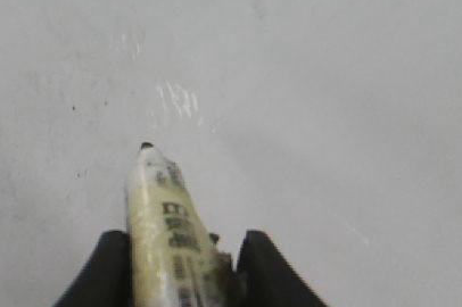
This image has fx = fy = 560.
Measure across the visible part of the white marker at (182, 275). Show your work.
Actual size ≈ 1.6 cm
Opposite edges: (132, 279), (226, 273)
Size in pixels = sqrt((226 - 132)^2 + (279 - 273)^2) = 94 px
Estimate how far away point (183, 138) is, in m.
0.24
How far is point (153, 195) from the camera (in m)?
0.11
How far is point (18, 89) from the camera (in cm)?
28.8
